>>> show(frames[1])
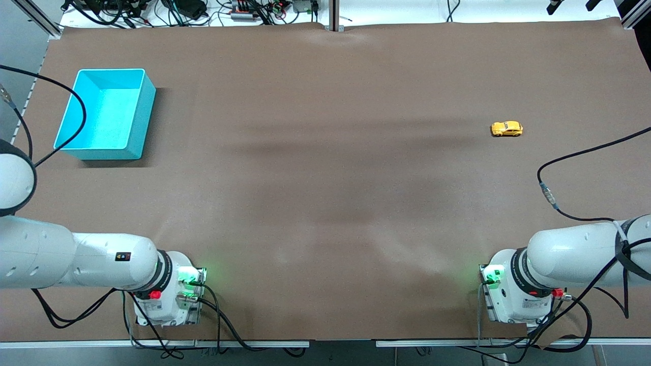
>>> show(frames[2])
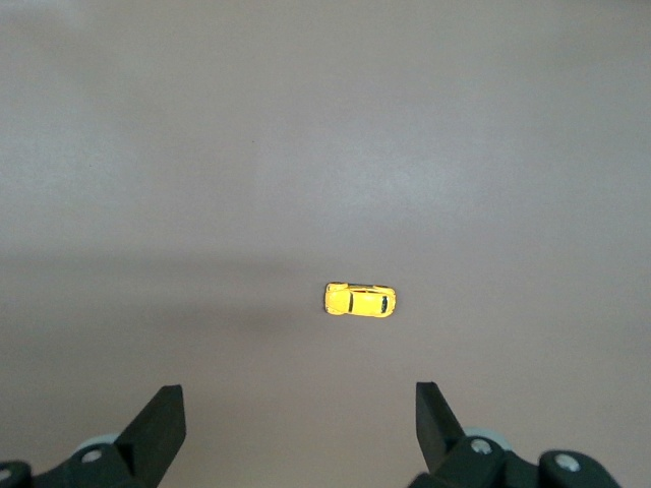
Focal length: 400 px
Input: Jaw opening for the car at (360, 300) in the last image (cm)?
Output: roughly 4.3cm
